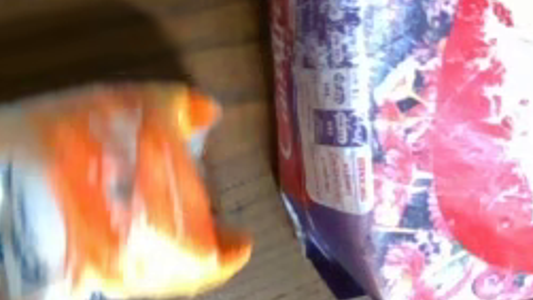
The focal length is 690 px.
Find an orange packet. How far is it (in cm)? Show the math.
Position in the image: (71, 162)
Edges: (68, 91), (125, 298)
Apparent size = √((125 − 68)² + (298 − 91)²) = 215 px
Real size ≈ 5.1 cm
Depth = focal length × real size ÷ apparent size = 690 × 5.1 ÷ 215 = 16.4 cm
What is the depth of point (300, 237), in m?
0.197
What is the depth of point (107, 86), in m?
0.192
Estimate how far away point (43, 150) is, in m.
0.157
